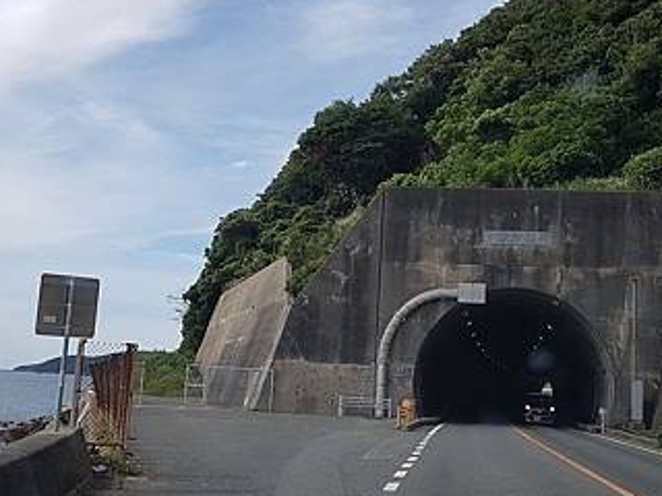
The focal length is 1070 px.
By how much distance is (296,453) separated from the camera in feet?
69.1

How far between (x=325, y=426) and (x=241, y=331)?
26.2 metres

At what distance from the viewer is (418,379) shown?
47131 mm

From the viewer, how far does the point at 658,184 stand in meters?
48.4

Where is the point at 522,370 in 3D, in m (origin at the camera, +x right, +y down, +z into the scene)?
(13.21, 8.50, 73.50)

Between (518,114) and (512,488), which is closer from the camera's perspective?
(512,488)

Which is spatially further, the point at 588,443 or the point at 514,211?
the point at 514,211

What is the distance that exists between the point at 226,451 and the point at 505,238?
87.2 ft

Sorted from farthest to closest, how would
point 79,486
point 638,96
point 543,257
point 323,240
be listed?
point 638,96 > point 323,240 > point 543,257 > point 79,486

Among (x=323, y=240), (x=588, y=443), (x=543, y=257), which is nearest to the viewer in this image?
(x=588, y=443)

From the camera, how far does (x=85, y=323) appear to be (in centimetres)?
1639

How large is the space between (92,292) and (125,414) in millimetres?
3197

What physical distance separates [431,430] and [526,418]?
2308 cm

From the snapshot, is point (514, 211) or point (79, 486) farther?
point (514, 211)

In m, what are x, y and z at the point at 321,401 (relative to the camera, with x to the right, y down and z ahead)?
(-0.38, 6.47, 45.08)

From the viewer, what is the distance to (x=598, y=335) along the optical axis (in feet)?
145

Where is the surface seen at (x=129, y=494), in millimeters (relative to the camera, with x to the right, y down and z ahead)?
(-2483, 3051, 13352)

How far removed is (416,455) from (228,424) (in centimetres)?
1153

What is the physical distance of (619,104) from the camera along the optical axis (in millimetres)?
64185

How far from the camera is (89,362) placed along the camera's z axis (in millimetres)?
18516

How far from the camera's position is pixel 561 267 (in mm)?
44920

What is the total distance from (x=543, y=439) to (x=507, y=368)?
141ft

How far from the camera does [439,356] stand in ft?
179
